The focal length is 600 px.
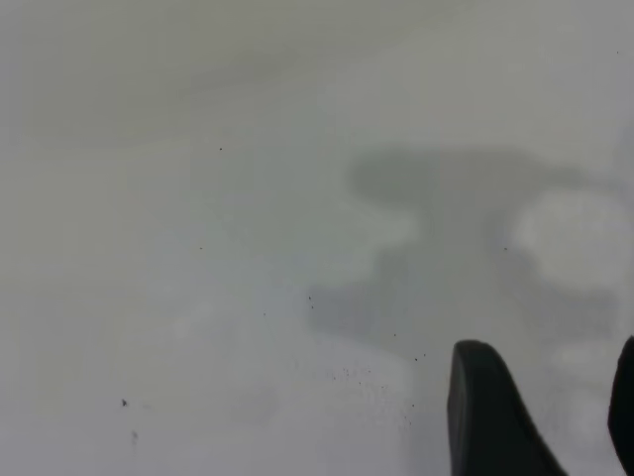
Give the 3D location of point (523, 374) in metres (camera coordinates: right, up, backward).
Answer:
(0.107, -0.069, -0.327)

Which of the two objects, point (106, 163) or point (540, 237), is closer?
point (540, 237)

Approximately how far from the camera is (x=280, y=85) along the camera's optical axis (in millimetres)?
339

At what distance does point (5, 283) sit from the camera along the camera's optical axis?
381 mm

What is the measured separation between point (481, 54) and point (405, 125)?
2.06 inches

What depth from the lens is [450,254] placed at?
329 mm

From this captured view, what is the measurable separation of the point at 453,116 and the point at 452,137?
0.036 feet

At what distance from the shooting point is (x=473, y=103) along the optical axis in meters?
0.320

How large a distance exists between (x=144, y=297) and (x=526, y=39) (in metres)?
0.257

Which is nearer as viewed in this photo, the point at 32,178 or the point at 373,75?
the point at 373,75

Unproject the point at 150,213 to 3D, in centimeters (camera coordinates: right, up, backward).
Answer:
(-10.3, 1.9, -36.0)

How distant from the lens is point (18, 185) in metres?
0.374

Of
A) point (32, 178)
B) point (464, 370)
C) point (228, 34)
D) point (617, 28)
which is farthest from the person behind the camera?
point (32, 178)

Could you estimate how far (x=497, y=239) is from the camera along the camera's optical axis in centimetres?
32.4

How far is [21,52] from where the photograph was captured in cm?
36.7

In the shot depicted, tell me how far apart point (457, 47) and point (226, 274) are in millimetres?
178

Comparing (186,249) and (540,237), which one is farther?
(186,249)

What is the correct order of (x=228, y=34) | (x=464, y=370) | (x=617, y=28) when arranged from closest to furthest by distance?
1. (x=464, y=370)
2. (x=617, y=28)
3. (x=228, y=34)

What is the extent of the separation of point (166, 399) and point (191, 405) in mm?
16

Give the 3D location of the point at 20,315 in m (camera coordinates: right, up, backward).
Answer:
(-0.189, -0.044, -0.381)

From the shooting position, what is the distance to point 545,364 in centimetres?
32.4

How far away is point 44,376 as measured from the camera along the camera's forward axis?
381mm

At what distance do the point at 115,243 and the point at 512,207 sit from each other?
229mm
